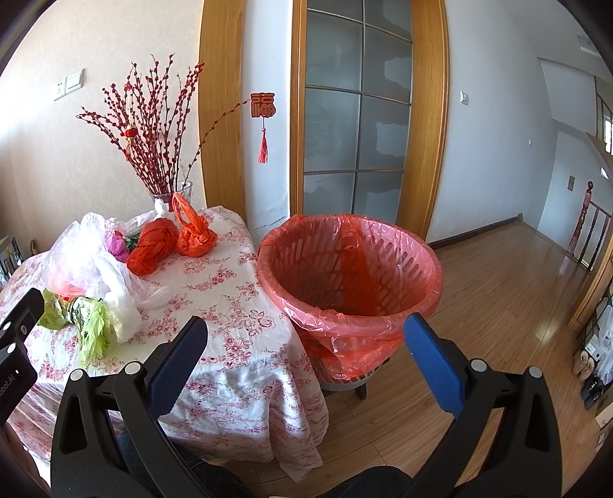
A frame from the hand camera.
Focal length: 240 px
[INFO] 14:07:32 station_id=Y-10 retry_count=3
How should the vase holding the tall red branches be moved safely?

Grip the vase firmly by its body and keep it upright, taking care not to snag the branches.

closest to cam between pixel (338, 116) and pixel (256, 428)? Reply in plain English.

For pixel (338, 116) versus pixel (256, 428), closer to the camera is pixel (256, 428).

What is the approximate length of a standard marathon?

A standard marathon is approximately 42.2 kilometres long.

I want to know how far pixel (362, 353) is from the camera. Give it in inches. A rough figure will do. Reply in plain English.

From the lens, pixel (362, 353) is about 10 in away.

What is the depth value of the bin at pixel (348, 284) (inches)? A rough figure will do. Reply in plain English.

The depth at the bin at pixel (348, 284) is 20 in.

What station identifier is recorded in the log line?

The station identifier is Y-10.

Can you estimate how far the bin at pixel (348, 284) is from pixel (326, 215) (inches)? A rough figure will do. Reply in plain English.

As the crow flies, pixel (326, 215) to the bin at pixel (348, 284) is 6 in.

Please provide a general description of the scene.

The scene shows an indoor room with a wood-look floor, where a table covered by a floral cloth holds several plastic bags and a vase of red branches. A large round container lined with red plastic stands beside the table, and a wood-framed door with frosted panes is behind it. Black gripper parts are visible along the lower edge of the view.

